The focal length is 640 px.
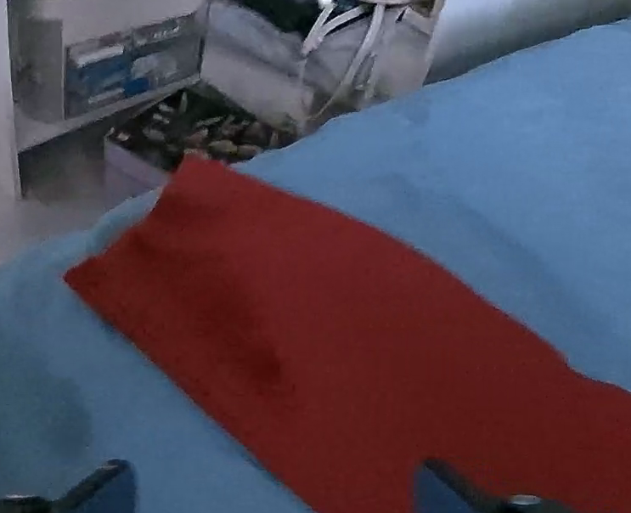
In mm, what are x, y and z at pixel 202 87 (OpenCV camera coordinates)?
(-168, -258, 926)

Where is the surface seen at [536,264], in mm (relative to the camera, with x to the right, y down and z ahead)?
(107, 2, 294)

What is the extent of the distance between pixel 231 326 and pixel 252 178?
0.073m

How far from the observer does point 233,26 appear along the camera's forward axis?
84.6 cm

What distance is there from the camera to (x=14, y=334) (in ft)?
0.683

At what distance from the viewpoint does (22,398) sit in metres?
0.192

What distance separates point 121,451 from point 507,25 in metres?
0.827

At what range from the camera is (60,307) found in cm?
22.1

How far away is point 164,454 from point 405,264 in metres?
0.123

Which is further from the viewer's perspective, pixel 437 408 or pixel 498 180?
pixel 498 180

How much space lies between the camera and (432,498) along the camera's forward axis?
123mm

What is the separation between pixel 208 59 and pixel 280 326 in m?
0.777

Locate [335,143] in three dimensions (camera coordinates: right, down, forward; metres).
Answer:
(0.010, -0.056, 0.310)

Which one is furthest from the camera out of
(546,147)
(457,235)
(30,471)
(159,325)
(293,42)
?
(293,42)

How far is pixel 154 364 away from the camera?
0.701ft

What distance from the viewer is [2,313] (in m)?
0.213

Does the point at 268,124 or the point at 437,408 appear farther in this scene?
the point at 268,124

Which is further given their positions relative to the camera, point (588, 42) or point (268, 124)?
point (268, 124)

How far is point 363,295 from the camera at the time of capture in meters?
0.243

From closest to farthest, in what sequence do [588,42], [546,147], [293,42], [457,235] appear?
[457,235]
[546,147]
[588,42]
[293,42]

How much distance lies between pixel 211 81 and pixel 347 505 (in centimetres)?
83.8

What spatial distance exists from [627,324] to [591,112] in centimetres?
19.8

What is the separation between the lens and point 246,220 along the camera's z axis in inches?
9.89
